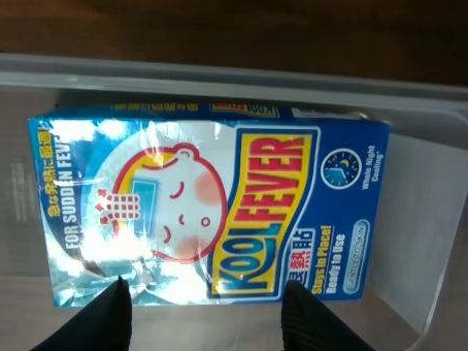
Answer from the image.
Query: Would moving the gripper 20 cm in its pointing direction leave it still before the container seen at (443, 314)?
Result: No.
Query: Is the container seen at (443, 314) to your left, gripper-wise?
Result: No.
